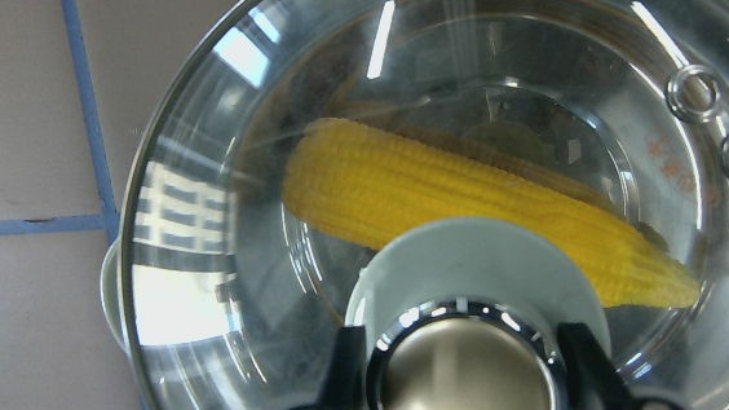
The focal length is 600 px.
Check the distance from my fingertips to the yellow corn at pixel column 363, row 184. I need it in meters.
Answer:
0.100
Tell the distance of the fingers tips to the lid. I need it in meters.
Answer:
0.120
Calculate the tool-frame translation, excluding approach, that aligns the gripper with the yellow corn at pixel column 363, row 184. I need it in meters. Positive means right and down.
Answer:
-0.034, -0.031
